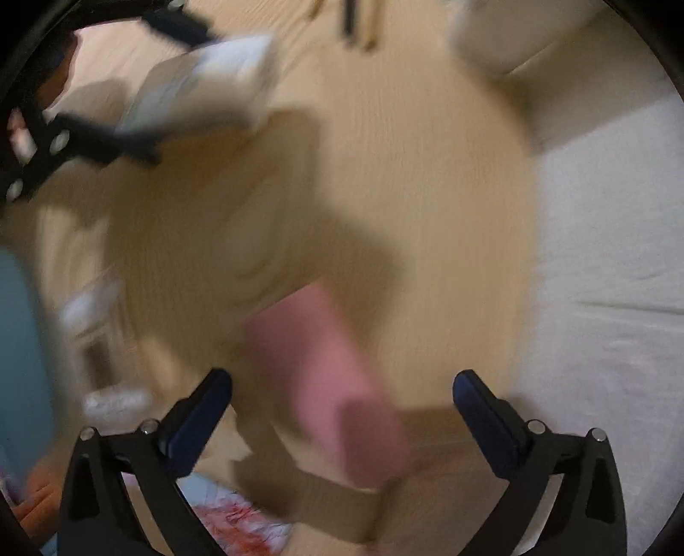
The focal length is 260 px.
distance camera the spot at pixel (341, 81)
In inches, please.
The depth is 3.9 in.
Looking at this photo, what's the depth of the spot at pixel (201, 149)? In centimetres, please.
9.5 cm, roughly.
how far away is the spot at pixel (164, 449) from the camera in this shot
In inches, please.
2.1 in or so.
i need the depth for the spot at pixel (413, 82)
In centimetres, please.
10.0 cm.
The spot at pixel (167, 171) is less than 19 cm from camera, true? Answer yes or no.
yes
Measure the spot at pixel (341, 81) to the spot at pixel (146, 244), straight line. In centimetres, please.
That's roughly 12.1 cm.
